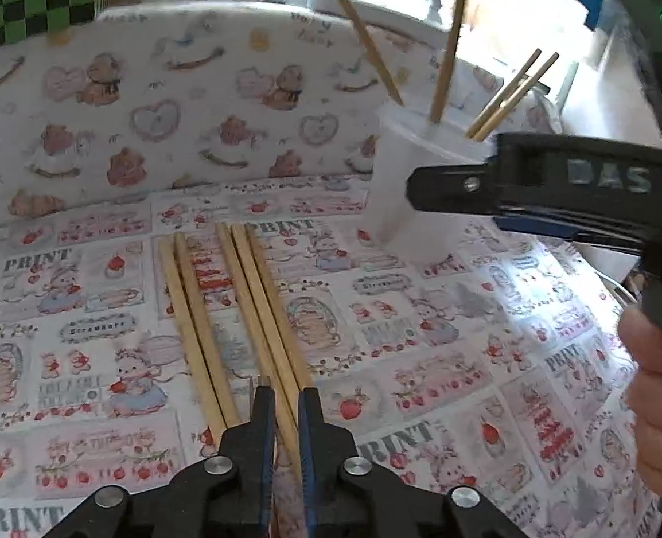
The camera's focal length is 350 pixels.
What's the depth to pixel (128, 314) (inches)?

The depth of pixel (128, 314) is 6.7 in.

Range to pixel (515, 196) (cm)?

The z-distance from the camera to pixel (515, 196) is 8.2 cm.

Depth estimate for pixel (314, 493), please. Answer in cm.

The camera is separated from pixel (314, 493) by 6.8 cm.

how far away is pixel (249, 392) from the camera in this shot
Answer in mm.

The distance between the lens and pixel (249, 392) is 154 mm.

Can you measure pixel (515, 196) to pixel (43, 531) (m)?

The vector from pixel (515, 196) to pixel (43, 531) has a length of 0.205 m.

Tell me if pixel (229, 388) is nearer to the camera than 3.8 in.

No

